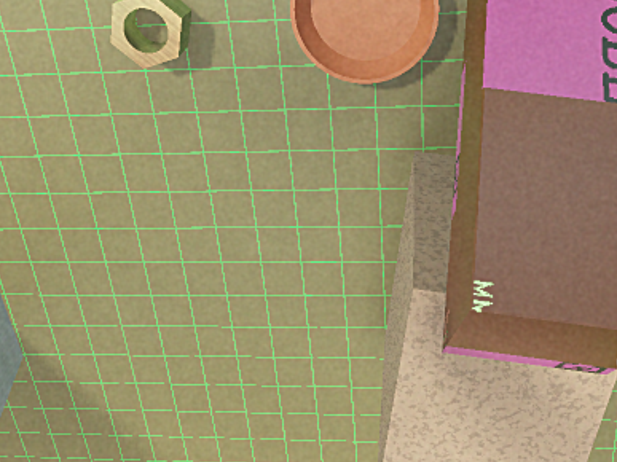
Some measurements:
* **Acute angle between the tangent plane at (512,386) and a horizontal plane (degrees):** 0
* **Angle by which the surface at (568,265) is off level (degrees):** 53
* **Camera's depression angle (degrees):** 58
